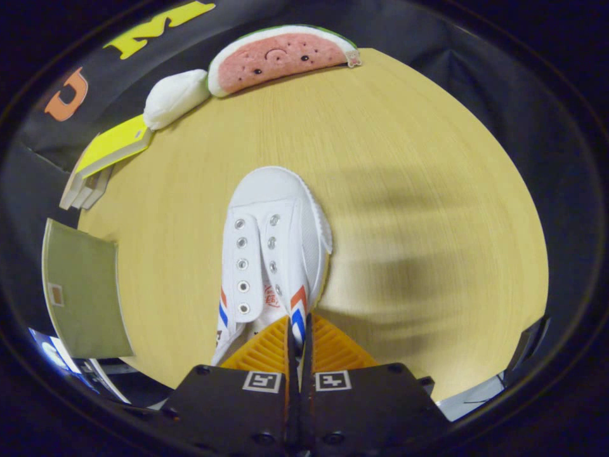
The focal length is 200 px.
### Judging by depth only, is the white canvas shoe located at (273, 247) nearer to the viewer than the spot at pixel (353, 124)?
yes

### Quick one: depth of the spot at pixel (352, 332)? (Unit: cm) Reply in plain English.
The distance between the camera and the spot at pixel (352, 332) comes out to 14.2 cm.

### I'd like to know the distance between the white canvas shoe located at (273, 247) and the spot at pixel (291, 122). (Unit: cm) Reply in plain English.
Between the white canvas shoe located at (273, 247) and the spot at pixel (291, 122), the distance is 18.7 cm.

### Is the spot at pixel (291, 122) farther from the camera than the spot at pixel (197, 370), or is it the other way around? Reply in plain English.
Given the spot at pixel (291, 122) and the spot at pixel (197, 370), the farther one from the lens is the spot at pixel (291, 122).

